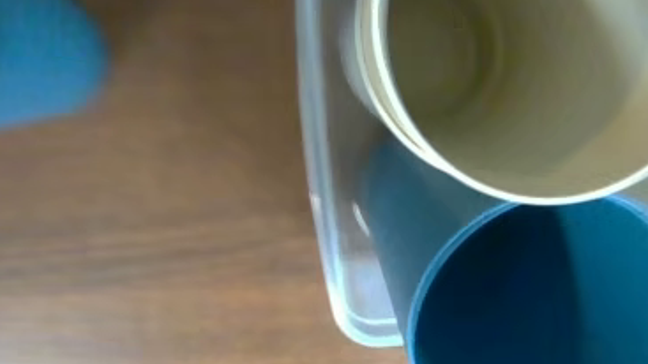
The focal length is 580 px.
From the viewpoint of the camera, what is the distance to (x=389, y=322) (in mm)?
268

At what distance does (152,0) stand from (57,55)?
94 millimetres

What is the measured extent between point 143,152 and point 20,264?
105mm

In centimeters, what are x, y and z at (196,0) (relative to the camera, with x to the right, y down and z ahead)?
(-7.3, -10.3, 33.0)

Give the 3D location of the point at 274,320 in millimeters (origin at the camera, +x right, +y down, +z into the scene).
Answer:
(-31, 87, 357)

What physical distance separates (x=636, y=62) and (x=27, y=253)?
0.335m

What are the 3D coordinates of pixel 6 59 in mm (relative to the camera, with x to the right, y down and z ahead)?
(-112, -43, 201)

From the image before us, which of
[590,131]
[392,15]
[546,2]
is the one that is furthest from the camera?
[392,15]

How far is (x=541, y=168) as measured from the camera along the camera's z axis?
6.66 inches

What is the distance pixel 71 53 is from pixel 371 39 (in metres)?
0.185

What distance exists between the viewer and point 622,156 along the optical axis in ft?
0.508

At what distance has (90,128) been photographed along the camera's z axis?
33.7 centimetres

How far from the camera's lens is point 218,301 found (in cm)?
35.4

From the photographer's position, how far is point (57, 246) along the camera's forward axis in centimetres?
34.6

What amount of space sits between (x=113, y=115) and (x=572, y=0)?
25.0 centimetres

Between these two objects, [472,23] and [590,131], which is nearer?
[590,131]

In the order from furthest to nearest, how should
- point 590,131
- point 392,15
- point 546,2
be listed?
point 392,15
point 546,2
point 590,131

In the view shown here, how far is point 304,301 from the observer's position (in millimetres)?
356

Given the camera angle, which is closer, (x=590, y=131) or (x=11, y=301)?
(x=590, y=131)

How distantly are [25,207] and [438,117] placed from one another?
253mm

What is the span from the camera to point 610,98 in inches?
7.17

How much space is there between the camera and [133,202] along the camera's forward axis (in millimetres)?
344
